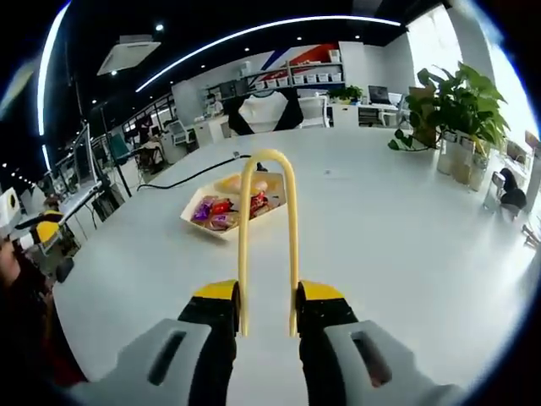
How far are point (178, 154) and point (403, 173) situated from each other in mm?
4117

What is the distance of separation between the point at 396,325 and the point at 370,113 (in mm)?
3624

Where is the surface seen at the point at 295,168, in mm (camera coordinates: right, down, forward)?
(73, -89, 467)

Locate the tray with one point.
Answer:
[196,222]

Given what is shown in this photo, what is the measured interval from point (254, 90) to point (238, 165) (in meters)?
4.791

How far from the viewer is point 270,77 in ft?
13.280

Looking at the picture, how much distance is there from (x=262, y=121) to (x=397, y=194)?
917 mm

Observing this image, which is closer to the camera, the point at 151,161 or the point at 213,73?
the point at 151,161

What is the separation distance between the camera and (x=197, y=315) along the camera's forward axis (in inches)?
2.42

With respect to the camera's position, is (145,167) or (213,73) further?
(213,73)

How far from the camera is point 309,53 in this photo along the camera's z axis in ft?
11.232

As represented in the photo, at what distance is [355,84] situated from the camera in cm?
334.2

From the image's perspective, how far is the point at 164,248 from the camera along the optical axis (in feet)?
0.934

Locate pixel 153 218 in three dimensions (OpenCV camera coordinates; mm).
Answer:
(-290, 42, 383)

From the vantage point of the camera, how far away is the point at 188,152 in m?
3.703

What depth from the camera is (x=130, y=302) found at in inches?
7.16

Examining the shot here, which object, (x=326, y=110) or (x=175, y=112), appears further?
(x=175, y=112)

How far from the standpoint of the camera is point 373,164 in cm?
41.7
